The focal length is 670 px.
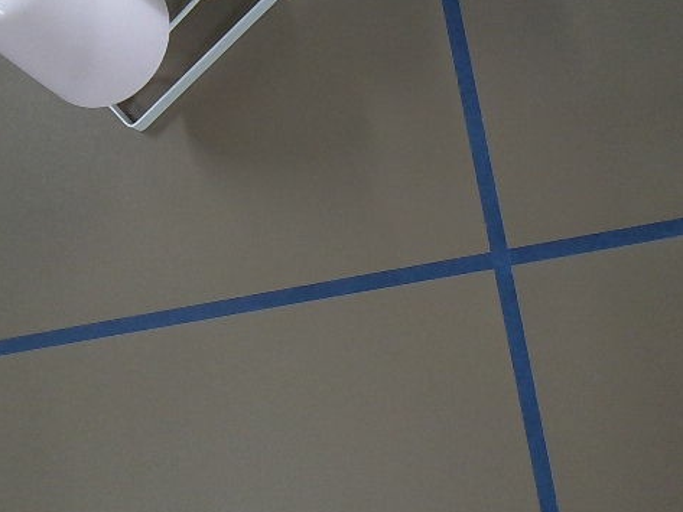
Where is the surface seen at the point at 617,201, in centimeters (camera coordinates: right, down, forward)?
(16.0, -3.2, 38.8)

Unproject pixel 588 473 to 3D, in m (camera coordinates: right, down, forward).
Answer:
(0.143, 0.126, 0.394)

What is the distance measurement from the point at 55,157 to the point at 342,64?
0.648 feet

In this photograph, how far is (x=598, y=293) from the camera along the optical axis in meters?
0.391

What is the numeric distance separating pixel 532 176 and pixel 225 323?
0.207 m

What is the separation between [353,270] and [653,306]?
0.175m

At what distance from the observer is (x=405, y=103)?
404 mm

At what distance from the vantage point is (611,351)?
1.282ft

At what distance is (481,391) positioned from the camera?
0.402m

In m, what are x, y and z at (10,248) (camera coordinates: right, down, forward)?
(-0.218, -0.005, 0.443)

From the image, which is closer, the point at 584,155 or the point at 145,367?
the point at 584,155

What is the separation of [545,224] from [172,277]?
0.760 feet

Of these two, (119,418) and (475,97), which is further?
(119,418)

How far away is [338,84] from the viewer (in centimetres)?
41.0

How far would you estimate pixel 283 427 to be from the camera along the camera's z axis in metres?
0.419

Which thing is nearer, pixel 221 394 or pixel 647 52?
pixel 647 52

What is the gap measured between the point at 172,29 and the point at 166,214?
0.118 metres

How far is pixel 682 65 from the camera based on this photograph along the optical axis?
382 mm

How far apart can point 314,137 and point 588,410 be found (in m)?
0.229

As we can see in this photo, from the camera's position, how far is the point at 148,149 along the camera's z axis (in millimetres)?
428

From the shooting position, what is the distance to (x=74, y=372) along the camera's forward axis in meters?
0.438
